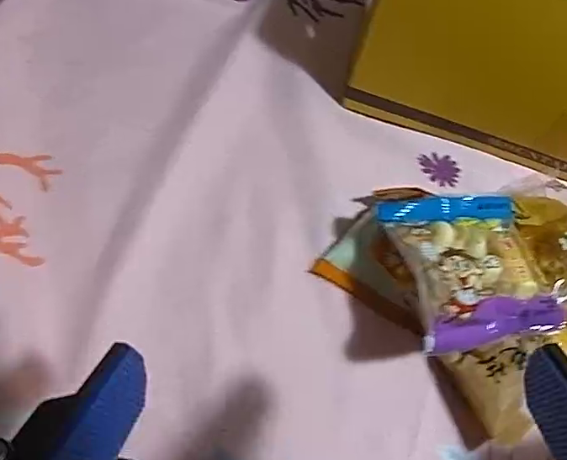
What's the z-distance of the spot at (134, 314) from the camera?
a. 119 mm b. 221 mm
-> b.
I want to know how far the spot at (171, 186) is from the camera.
a. 254 mm b. 488 mm
-> a.
Camera-to-spot at (244, 26) range?
a. 314 mm b. 688 mm
-> a.
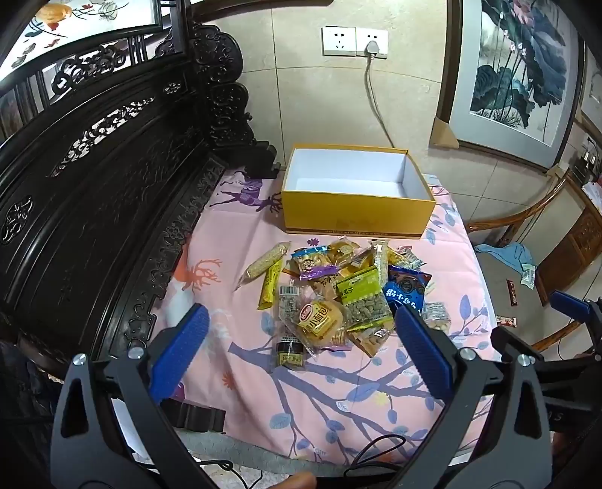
What's the z-distance of the spot at (226, 295) from the camera?
a. 150 mm b. 435 mm c. 255 mm
-> b.
I want to know how far the spot at (358, 110) is from the camera.
a. 203 mm b. 580 mm c. 343 mm
-> b.
Camera-to-spot at (165, 230) range?
a. 428 mm b. 269 mm
-> a.
